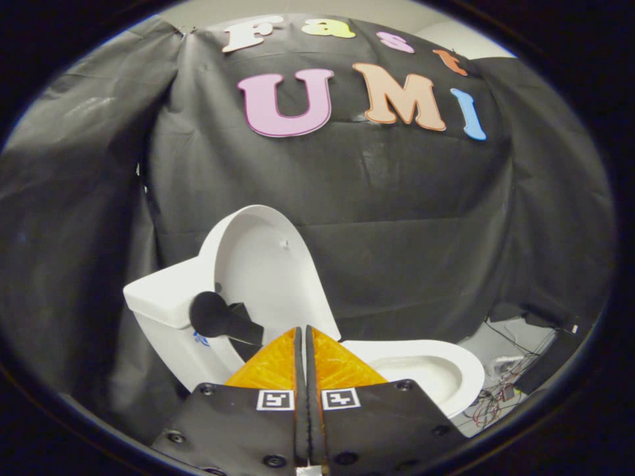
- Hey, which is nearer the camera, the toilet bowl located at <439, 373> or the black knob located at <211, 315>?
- the black knob
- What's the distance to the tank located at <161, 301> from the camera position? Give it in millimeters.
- approx. 172 millimeters
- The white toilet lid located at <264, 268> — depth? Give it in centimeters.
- approx. 34.6 centimeters
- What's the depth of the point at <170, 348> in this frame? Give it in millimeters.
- approx. 193 millimeters
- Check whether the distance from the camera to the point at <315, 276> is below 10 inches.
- no
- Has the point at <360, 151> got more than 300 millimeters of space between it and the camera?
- yes
